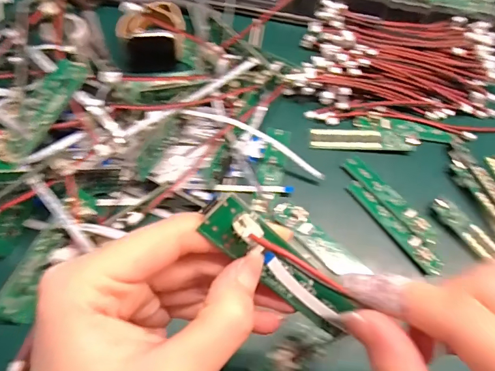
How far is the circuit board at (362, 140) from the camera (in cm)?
31.8
